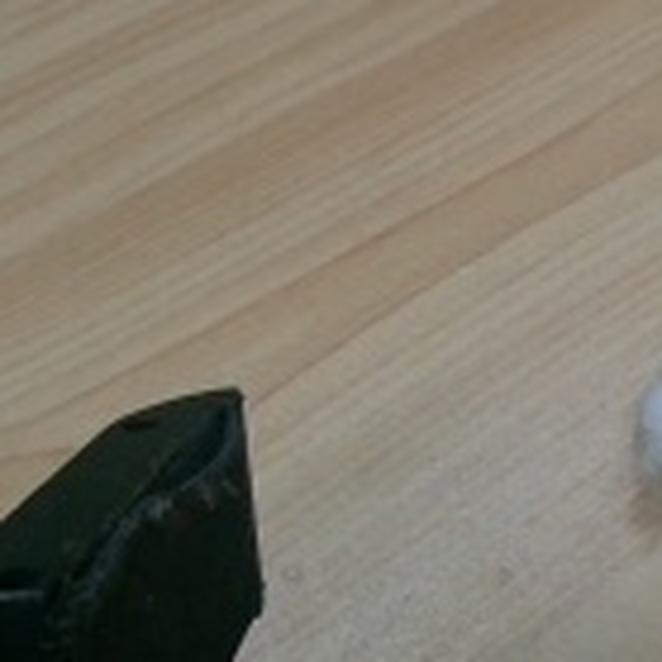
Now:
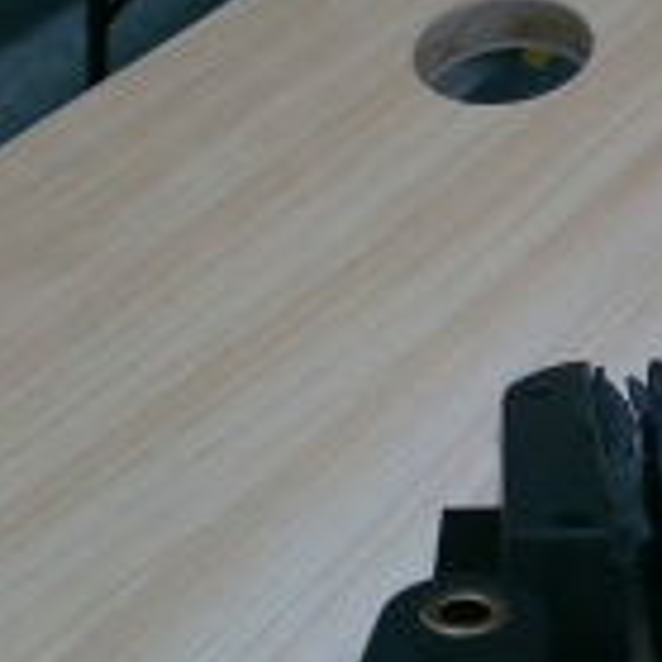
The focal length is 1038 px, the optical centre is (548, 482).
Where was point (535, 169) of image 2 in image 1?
out of view
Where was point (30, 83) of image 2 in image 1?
out of view
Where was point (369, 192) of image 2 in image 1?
out of view
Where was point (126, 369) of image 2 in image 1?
out of view
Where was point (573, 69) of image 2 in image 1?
out of view
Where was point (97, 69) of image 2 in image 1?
out of view
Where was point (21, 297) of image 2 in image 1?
out of view
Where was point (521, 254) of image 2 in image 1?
out of view
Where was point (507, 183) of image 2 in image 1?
out of view
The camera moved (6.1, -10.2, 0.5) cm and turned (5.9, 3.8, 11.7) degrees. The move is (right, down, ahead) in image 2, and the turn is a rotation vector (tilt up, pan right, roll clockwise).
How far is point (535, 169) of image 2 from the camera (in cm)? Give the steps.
In image 1: out of view, so can't triangulate
Depth by eye: about 25.8 cm
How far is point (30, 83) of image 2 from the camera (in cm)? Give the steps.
In image 1: out of view, so can't triangulate
Depth by eye: about 142.0 cm
